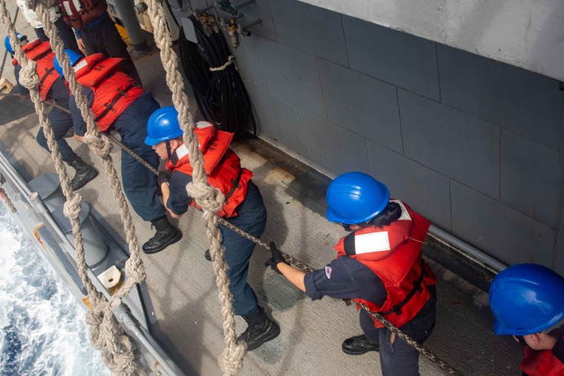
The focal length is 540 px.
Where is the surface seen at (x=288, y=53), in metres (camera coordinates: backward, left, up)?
(-5.01, -0.06, 1.26)

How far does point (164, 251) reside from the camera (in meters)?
5.49

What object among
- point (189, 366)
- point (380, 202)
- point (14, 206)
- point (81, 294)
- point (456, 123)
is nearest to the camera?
point (380, 202)

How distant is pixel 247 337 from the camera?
4.40 meters

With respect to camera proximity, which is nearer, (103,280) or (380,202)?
(380,202)

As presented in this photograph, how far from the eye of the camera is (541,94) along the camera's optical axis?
9.83 feet

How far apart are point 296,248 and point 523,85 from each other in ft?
8.63

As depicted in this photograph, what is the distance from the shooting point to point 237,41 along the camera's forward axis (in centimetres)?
537

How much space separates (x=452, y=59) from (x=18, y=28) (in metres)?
10.1

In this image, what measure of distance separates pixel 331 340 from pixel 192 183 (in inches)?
87.2

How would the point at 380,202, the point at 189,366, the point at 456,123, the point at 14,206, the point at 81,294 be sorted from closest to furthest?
1. the point at 380,202
2. the point at 456,123
3. the point at 189,366
4. the point at 81,294
5. the point at 14,206

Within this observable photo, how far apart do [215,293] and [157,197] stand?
4.03 feet

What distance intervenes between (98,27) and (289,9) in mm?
3819

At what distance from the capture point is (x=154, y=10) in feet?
7.13

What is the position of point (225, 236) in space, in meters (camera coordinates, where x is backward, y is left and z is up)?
(-4.24, 0.45, -0.39)

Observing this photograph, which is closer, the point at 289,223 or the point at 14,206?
the point at 289,223

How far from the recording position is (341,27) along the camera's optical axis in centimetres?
414

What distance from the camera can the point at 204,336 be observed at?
4.59m

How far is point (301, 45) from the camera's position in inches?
187

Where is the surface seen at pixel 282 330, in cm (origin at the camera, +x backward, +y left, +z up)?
(-446, 0, -119)

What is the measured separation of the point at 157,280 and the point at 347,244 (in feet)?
9.16

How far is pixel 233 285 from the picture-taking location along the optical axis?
424 centimetres

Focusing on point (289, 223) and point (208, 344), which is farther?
point (289, 223)
